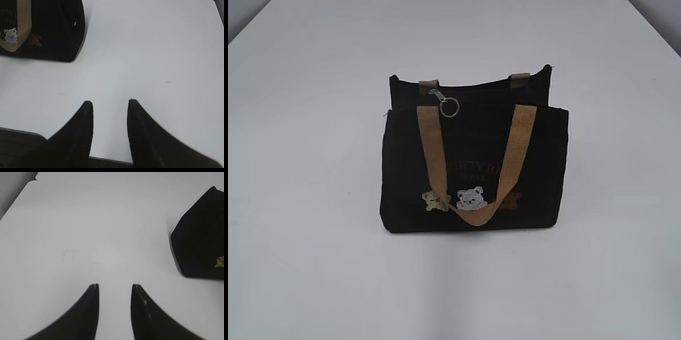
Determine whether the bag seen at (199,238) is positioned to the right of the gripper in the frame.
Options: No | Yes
Yes
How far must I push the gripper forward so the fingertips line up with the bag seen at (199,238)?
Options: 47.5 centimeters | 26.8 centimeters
26.8 centimeters
